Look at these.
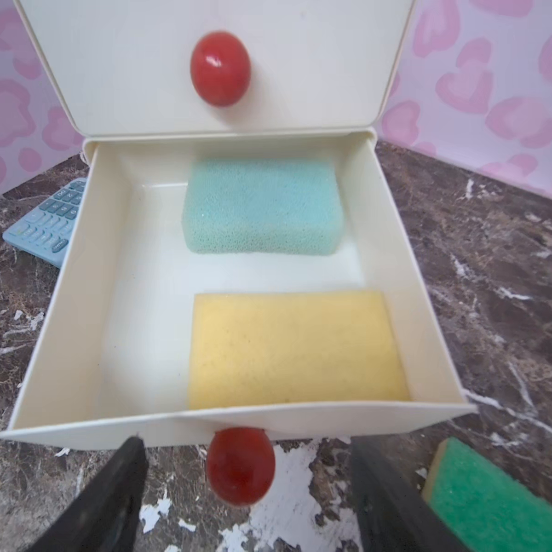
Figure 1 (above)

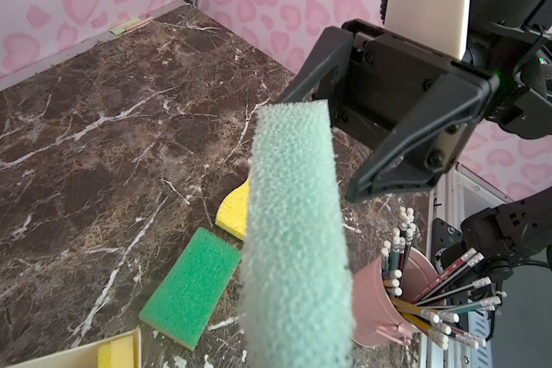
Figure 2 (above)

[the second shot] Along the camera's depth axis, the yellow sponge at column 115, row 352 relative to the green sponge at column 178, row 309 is closer.
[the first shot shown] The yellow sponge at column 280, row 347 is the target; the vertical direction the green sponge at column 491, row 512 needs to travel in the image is up.
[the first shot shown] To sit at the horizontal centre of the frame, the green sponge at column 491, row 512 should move left.
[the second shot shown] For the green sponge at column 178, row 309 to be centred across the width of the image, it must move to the right.
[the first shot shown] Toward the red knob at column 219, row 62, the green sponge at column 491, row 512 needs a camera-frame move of 0.159 m left, 0.230 m up and 0.027 m back.
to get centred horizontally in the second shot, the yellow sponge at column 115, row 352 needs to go right.
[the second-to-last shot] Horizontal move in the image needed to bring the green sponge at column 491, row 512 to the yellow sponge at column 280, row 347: left.
